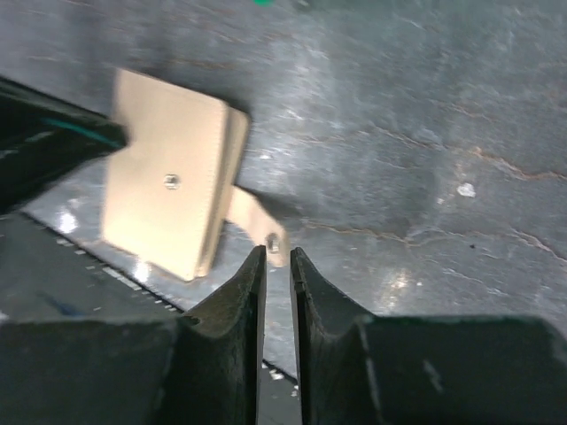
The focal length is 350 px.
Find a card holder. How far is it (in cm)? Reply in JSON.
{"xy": [170, 198], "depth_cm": 19.7}
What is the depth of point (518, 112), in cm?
14.0
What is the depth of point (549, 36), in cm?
13.0
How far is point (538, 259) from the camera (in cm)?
15.2
